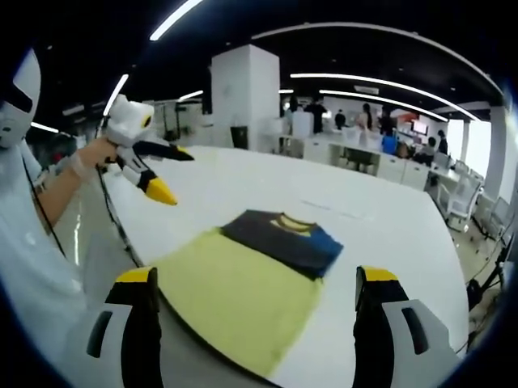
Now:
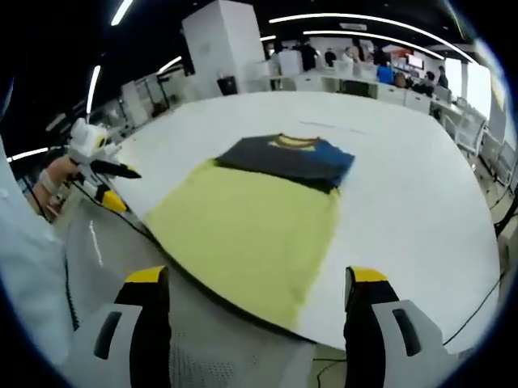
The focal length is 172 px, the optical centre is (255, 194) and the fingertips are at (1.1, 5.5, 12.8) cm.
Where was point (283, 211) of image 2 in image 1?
[274, 292]
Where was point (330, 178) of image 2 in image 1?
[317, 268]
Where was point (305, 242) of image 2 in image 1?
[287, 320]
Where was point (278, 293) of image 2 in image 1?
[261, 352]
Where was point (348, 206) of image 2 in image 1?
[328, 293]
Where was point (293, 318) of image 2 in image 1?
[270, 370]
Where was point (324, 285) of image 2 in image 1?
[298, 353]
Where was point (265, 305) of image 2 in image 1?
[250, 360]
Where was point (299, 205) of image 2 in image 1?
[287, 289]
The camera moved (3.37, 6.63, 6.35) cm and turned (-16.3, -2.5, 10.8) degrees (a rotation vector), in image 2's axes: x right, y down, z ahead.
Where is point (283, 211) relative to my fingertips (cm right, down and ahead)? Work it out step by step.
In image 1: (274, 292)
Lens distortion: too large to triangulate
Depth by eye ≈ 29.1 cm
Right of the camera = (x − centre x) × depth / focal length = (283 − 255) × 29.1 / 172 = 4.7 cm
Down from the camera = (y − centre y) × depth / focal length = (211 − 194) × 29.1 / 172 = 2.9 cm
Offset = (right, down, depth) − fingertips = (4.7, 2.9, 29.1) − (1.1, 5.5, 12.8) = (3.6, -2.6, 16.3) cm
Between the fingers? no
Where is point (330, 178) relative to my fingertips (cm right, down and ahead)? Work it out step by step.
In image 1: (317, 268)
Lens distortion: too large to triangulate
Depth by eye ≈ 30.6 cm
Right of the camera ≈ 14.3 cm
Down from the camera ≈ -3.1 cm
Offset = (right, down, depth) − fingertips = (14.3, -3.1, 30.6) − (1.1, 5.5, 12.8) = (13.2, -8.6, 17.8) cm
Between the fingers? no
